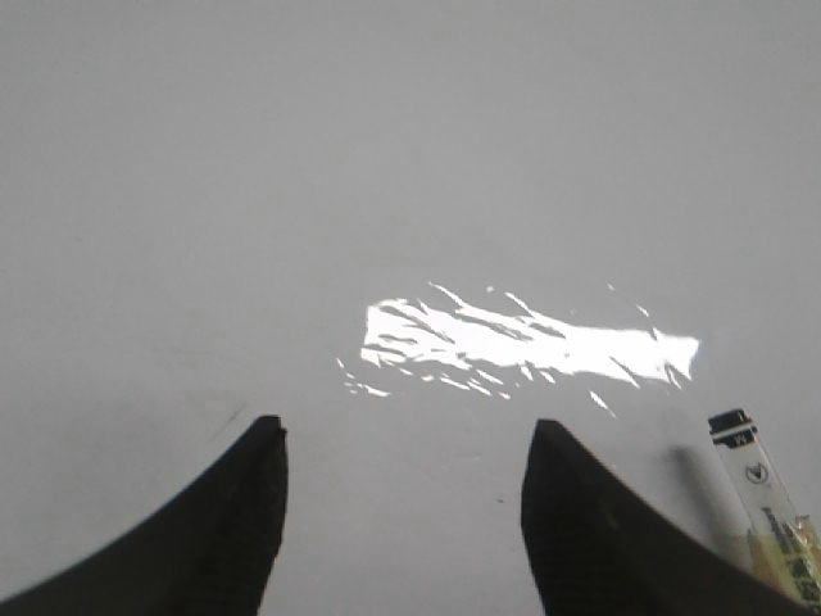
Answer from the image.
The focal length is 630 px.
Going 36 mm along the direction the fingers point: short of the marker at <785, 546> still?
yes
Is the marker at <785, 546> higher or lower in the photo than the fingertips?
In the photo, the marker at <785, 546> appears lower than the fingertips.
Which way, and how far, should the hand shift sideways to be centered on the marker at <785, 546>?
128 mm right, roughly.
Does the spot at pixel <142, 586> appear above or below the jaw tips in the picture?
In the picture, the spot at pixel <142, 586> is below the jaw tips.
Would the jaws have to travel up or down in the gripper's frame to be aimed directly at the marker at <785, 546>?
Shift down.
